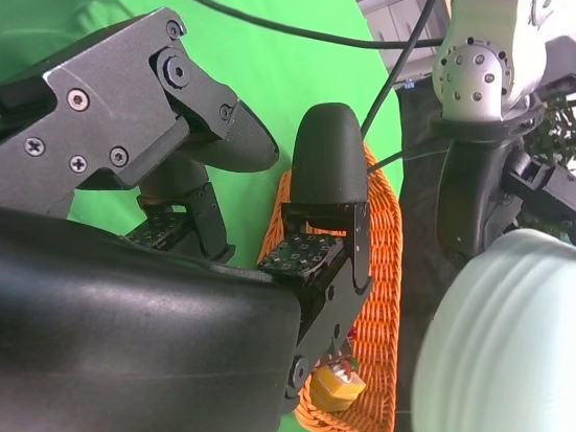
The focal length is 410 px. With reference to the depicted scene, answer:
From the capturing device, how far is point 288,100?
0.483m

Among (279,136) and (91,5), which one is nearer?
(91,5)

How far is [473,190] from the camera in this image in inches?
10.12

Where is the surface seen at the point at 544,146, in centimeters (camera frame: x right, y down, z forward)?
(263.6, -71.1, 402.0)

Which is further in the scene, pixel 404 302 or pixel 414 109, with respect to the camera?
pixel 414 109

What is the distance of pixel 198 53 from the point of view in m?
0.362

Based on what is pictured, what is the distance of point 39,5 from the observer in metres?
0.250

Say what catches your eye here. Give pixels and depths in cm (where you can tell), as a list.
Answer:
- bowl [531, 359]
- basket [384, 297]: 47.0 cm

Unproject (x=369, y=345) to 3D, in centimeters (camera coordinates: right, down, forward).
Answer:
(9.1, 14.4, 45.2)

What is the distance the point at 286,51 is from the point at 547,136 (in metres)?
4.437

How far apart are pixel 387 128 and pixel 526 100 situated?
55.3 centimetres

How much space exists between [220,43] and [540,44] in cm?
27.8

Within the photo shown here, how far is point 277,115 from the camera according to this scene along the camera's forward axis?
45.9 centimetres

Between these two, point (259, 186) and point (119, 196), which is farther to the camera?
point (259, 186)

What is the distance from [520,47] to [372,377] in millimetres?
343

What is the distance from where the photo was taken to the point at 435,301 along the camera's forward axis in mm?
909

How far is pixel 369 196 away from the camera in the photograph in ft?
1.658

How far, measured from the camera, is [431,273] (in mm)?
947
